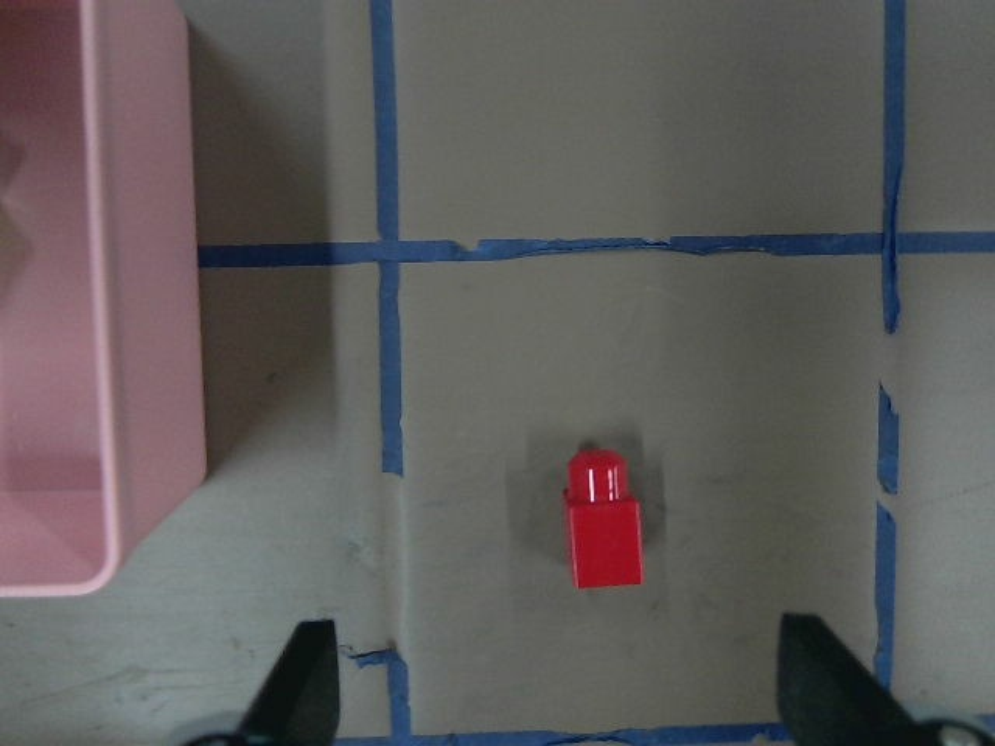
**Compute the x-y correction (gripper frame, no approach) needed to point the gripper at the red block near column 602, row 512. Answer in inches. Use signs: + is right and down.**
(1.3, 0.8)

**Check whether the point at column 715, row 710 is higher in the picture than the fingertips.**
no

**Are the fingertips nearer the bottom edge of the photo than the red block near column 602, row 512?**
yes

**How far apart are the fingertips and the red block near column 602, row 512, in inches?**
6.2

